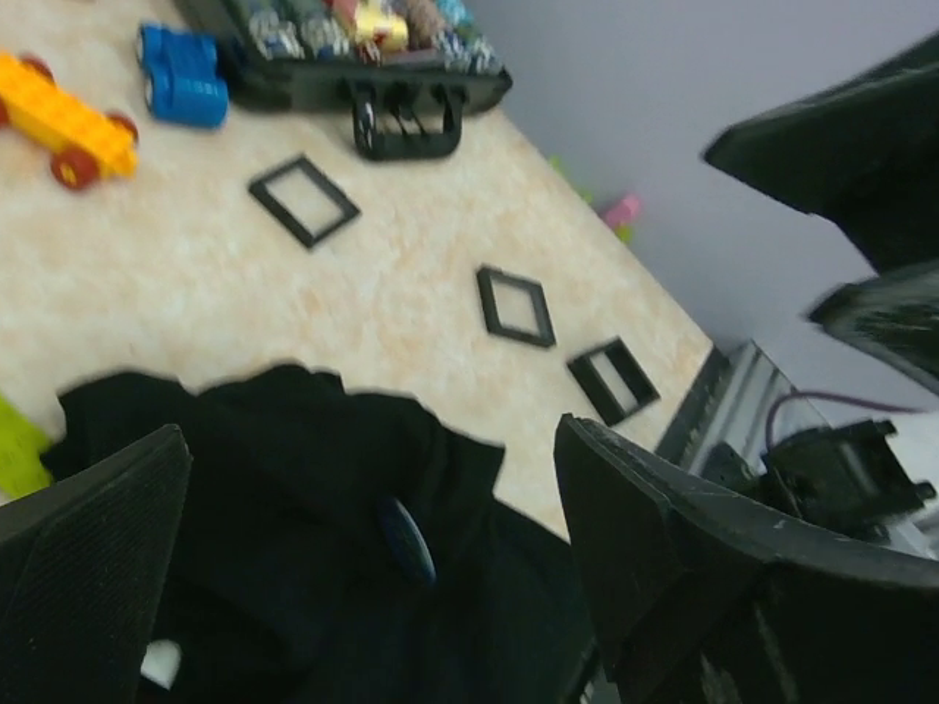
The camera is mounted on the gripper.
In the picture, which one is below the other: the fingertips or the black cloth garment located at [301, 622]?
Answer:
The black cloth garment located at [301, 622] appears below the fingertips in the picture.
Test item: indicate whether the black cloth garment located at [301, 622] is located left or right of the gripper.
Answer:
Measured against the claw, the black cloth garment located at [301, 622] lies left.
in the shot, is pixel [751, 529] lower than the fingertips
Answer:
Yes.
